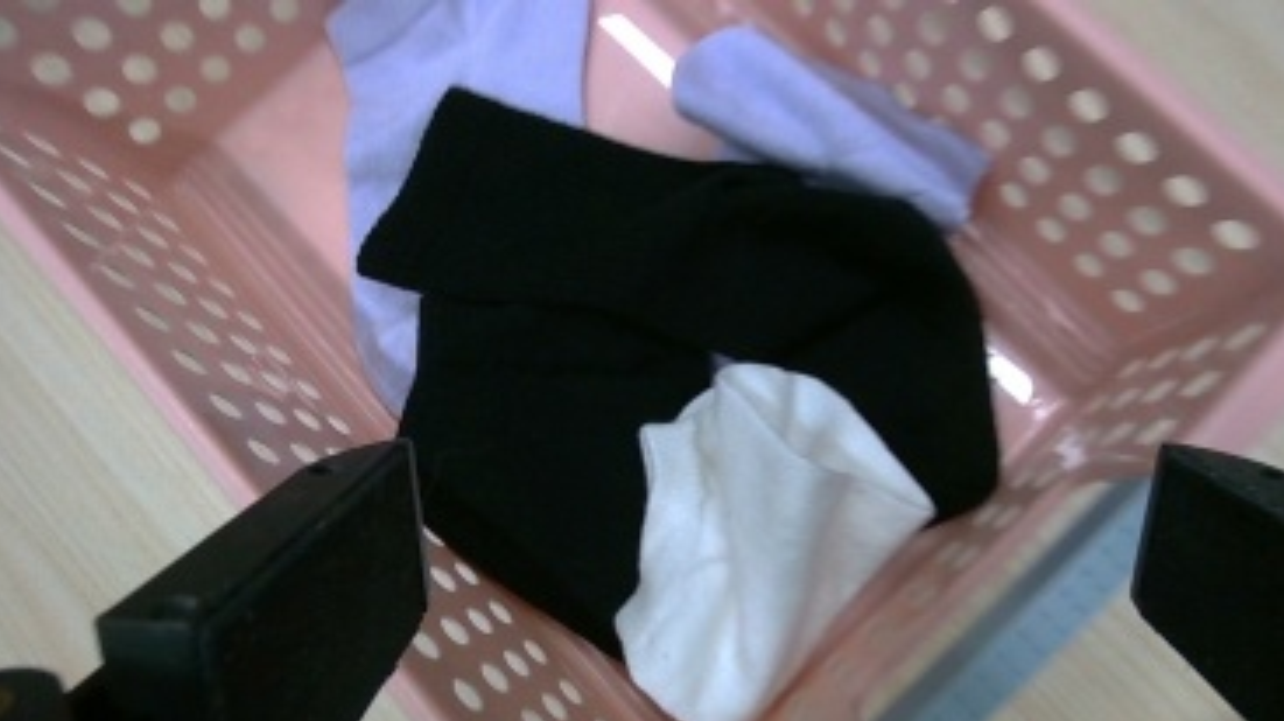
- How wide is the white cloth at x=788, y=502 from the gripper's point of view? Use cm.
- 9.2 cm, roughly.
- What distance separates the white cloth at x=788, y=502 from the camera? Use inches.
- Somewhere near 7.4 in.
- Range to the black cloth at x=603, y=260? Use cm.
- It's about 21.7 cm away.
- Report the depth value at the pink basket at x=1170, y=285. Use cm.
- Close to 20.0 cm.
